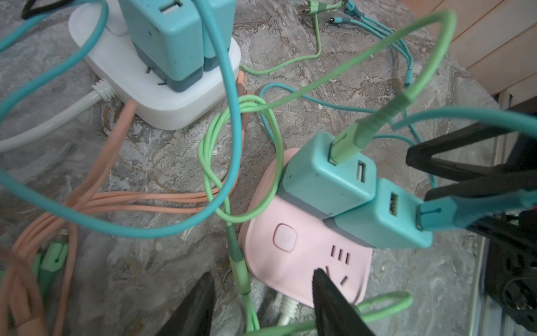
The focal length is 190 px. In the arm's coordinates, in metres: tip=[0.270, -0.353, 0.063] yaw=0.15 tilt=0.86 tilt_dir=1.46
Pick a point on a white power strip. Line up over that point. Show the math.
White power strip: at (168, 110)
Spot straight below the gripper: (250, 274)
Offset right in the image ≈ -0.060 m
Offset up in the image ≈ 0.097 m
Image right, in the arm's axes = (cos(yaw), sin(yaw)) = (cos(0.15), sin(0.15)) = (0.989, 0.149)
Image up, in the arm's axes = (-sin(yaw), cos(yaw)) = (-0.149, 0.989)
Move = offset right × image right + offset up × image up = -0.060 × (0.989, 0.149) + 0.097 × (-0.149, 0.989) = (-0.074, 0.087) m
Goal = tip + move = (0.270, -0.353) + (-0.074, 0.087) = (0.196, -0.266) m
Length of the move = √((-0.074)² + 0.087²) = 0.114 m
Already lined up (within 0.02 m)? 0.114 ≥ 0.02, so no
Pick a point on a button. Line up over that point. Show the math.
Button: at (284, 239)
Spot straight below the gripper: (250, 274)
Offset right in the image ≈ 0.023 m
Offset up in the image ≈ 0.019 m
Image right, in the arm's axes = (cos(yaw), sin(yaw)) = (cos(0.15), sin(0.15)) = (0.989, 0.149)
Image up, in the arm's axes = (-sin(yaw), cos(yaw)) = (-0.149, 0.989)
Move = offset right × image right + offset up × image up = 0.023 × (0.989, 0.149) + 0.019 × (-0.149, 0.989) = (0.020, 0.022) m
Goal = tip + move = (0.270, -0.353) + (0.020, 0.022) = (0.290, -0.331) m
Length of the move = √(0.020² + 0.022²) = 0.030 m
Already lined up (within 0.02 m)? 0.030 ≥ 0.02, so no
